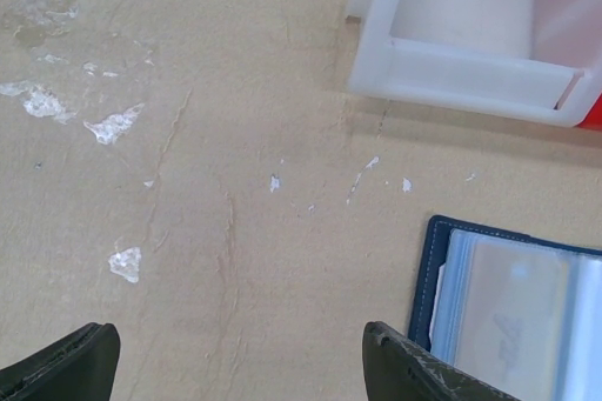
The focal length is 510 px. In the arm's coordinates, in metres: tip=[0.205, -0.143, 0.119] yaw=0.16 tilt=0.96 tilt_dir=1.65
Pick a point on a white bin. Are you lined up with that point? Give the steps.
White bin: pixel (496, 38)
Going straight down, the gripper lands at: (224, 325)
Gap right in the picture: about 0.149 m
Gap up in the picture: about 0.157 m
Picture right, in the arm's axes = (cos(yaw), sin(yaw)) = (cos(0.16), sin(0.16)) = (0.987, 0.159)
Picture up, in the arm's axes = (-sin(yaw), cos(yaw)) = (-0.159, 0.987)
Move = gap right * picture right + gap up * picture up = 0.149 * (0.987, 0.159) + 0.157 * (-0.159, 0.987) = (0.122, 0.179) m
Target = tip + move = (0.205, -0.143) + (0.122, 0.179) = (0.327, 0.036) m
Distance to move = sqrt(0.122^2 + 0.179^2) = 0.217 m
Lined up (within 0.02 m)? 0.217 >= 0.02, so no
